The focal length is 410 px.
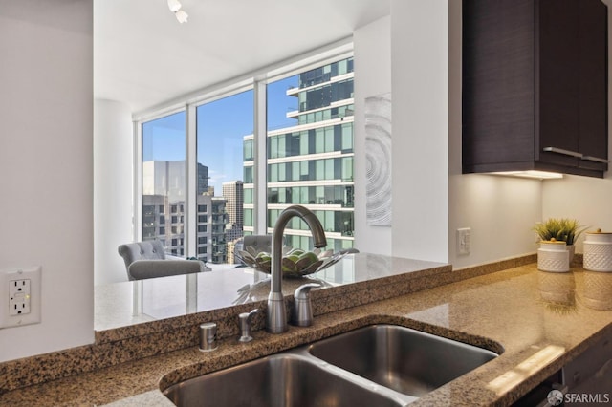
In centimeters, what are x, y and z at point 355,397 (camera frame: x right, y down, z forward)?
(11, 43, 90)

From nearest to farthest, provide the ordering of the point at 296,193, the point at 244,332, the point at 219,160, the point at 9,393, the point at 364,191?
the point at 9,393 < the point at 244,332 < the point at 364,191 < the point at 296,193 < the point at 219,160

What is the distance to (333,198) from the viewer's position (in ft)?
12.9

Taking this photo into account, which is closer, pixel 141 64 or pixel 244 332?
pixel 244 332

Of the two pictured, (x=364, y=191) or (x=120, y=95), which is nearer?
(x=364, y=191)

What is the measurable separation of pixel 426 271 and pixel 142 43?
3.41m

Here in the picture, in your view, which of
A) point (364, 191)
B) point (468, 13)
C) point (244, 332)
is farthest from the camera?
point (364, 191)

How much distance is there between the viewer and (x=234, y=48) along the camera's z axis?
13.0 ft

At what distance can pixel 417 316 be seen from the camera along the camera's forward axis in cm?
128

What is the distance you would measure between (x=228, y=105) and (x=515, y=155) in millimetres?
4113

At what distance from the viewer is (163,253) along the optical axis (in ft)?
17.1

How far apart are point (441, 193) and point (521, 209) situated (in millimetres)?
772

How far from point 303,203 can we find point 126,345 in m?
3.39

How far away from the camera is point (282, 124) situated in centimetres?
448

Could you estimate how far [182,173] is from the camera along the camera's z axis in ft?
19.6

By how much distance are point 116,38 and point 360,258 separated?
10.3 feet

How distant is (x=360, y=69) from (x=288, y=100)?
3.71 ft

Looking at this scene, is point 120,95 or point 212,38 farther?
point 120,95

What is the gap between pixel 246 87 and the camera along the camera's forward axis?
16.0 feet

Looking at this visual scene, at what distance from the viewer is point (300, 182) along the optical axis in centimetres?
429

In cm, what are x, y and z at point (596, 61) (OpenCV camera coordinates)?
(155, -76, 219)

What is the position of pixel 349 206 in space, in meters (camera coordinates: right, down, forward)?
(0.40, 0.03, 3.79)

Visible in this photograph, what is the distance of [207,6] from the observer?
3.09 m
